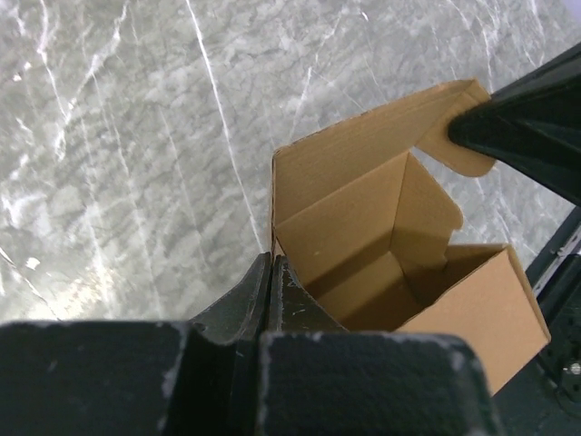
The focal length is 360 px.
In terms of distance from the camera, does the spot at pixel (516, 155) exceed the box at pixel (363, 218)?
nope

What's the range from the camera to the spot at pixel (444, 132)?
The depth is 18.7 cm.

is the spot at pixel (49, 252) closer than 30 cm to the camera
yep

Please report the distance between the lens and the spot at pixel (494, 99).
Maybe 16.0 cm.

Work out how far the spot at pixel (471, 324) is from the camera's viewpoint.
16.1 cm from the camera.

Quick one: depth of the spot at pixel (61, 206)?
I'd say 22.4 cm.

